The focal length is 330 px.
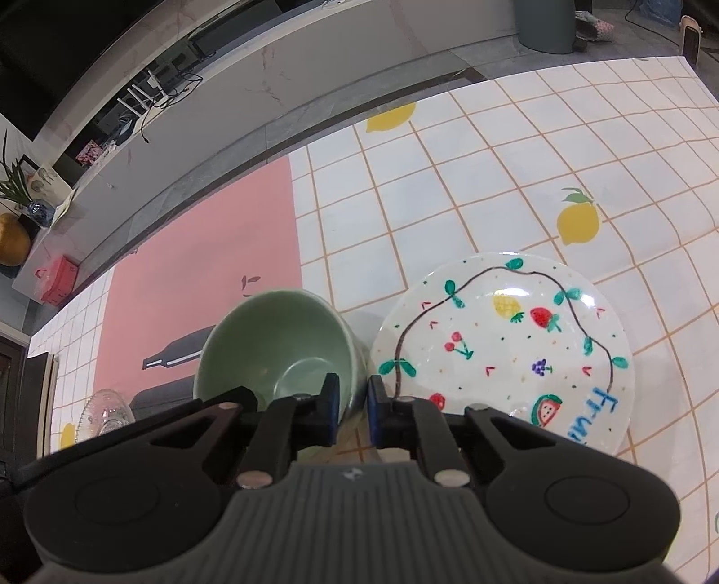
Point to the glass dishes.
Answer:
(105, 411)

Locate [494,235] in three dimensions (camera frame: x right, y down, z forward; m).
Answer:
(0.088, -0.042, 0.195)

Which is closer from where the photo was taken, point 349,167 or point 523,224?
point 523,224

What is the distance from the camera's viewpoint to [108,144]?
112.4 centimetres

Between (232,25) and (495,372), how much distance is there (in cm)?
149.4

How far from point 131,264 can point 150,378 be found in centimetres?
17.7

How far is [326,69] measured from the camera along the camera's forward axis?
3.261 feet

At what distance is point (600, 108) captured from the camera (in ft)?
0.658

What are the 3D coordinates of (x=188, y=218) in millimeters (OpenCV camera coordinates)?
(-181, -92, 329)

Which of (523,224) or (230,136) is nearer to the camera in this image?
(523,224)

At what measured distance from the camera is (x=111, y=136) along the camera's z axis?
112.1 cm

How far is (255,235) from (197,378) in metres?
0.154

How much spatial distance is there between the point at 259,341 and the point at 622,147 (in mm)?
300

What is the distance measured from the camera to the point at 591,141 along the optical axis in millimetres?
194

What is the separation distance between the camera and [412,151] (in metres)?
0.249

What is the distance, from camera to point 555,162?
199 mm

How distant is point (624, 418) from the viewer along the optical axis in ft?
0.388

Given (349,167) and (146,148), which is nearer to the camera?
(349,167)
